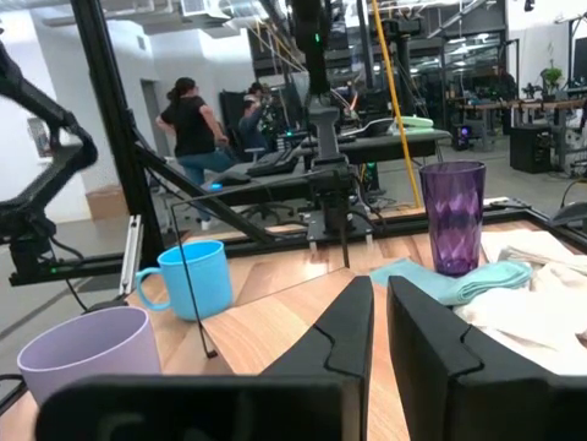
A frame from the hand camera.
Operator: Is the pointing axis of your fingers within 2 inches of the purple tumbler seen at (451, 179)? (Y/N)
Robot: N
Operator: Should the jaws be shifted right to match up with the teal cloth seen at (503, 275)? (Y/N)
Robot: Y
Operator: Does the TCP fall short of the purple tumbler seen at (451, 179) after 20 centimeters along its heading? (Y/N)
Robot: Y
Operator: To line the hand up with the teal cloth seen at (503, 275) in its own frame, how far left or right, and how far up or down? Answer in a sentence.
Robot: To line the gripper up with the teal cloth seen at (503, 275) in its own frame, it should move 0.159 meters right and 0.148 meters down.
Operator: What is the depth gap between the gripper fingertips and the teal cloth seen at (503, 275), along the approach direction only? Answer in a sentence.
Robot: The approach depth from the fingertips to the teal cloth seen at (503, 275) is about 0.289 meters.
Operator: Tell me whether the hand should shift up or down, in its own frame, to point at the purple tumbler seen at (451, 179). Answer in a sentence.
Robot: To aim directly at the purple tumbler seen at (451, 179), the end effector must shift, in its own frame, down.
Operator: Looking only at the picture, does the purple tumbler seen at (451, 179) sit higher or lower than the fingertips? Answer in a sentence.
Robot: The purple tumbler seen at (451, 179) is higher in the picture.
